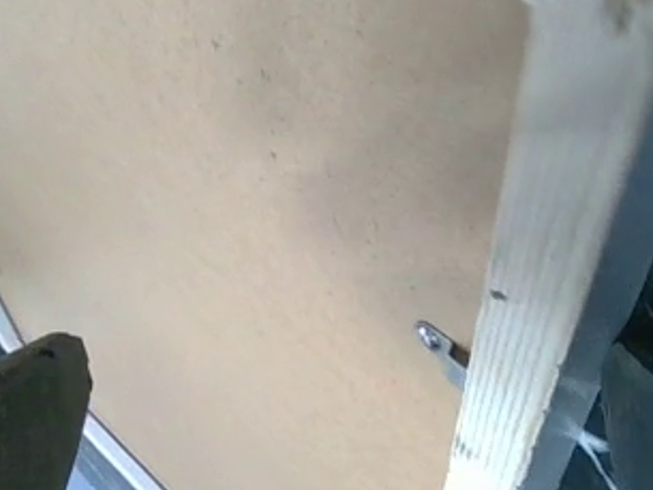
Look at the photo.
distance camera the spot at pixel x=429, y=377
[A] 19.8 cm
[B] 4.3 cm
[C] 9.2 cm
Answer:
A
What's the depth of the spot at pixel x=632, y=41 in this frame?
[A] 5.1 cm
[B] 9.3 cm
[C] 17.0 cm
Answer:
B
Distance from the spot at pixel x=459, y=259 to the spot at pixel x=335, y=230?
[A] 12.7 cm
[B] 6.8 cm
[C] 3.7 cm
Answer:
C
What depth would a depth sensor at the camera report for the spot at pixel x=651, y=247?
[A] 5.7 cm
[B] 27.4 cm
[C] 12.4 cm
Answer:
C
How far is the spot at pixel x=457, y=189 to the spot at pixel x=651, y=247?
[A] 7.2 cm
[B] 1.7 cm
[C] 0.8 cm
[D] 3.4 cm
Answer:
D
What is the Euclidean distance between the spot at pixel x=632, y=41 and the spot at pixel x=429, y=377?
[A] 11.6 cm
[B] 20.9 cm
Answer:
A
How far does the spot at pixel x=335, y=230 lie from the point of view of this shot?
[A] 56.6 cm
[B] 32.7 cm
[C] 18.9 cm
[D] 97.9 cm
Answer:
C
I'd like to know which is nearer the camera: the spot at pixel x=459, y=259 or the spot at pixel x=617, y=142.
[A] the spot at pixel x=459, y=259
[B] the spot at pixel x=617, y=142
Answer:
B
